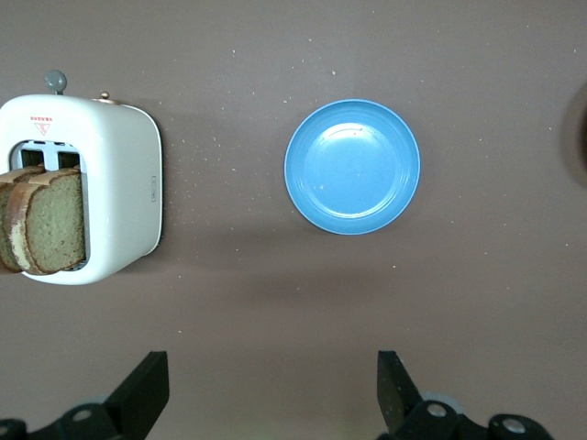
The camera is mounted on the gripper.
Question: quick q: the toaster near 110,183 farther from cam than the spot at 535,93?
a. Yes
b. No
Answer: b. No

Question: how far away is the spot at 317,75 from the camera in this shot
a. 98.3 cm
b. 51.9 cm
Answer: b. 51.9 cm

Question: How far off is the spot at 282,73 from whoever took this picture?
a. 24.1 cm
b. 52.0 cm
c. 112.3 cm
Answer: b. 52.0 cm

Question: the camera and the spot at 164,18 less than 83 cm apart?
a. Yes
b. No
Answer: a. Yes

